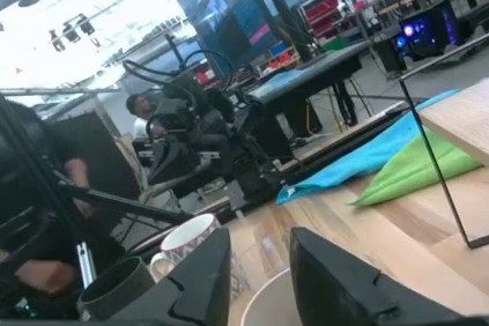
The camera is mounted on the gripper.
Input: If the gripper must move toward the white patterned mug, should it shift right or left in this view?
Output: left
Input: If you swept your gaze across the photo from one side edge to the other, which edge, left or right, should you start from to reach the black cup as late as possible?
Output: right
